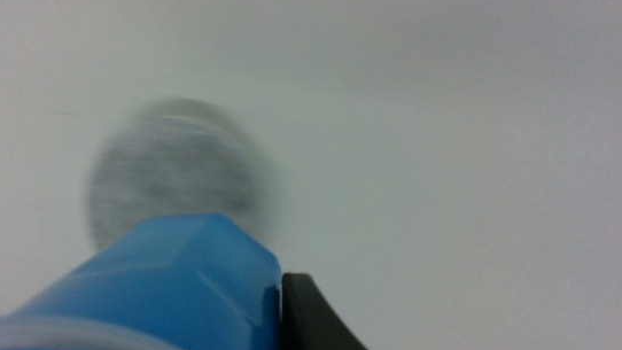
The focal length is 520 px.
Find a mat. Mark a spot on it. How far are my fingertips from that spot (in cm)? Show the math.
Where the fingertips would meet: pixel (279, 335), depth ~ 11.9 cm
Mat: pixel (175, 169), depth ~ 22.6 cm
Ahead = object depth - fingertip depth = 22.6 - 11.9 = 10.7 cm
Right of the fingertips ~ -3.9 cm
Down from the fingertips ~ -4.4 cm
Distance = sqrt(ahead**2 + right**2 + down**2) = sqrt(10.7**2 + (-3.9)**2 + (-4.4)**2) = 12.2 cm
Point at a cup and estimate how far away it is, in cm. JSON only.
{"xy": [152, 302], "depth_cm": 16.7}
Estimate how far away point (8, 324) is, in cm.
21.2
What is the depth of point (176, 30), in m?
0.229
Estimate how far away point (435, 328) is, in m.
0.213
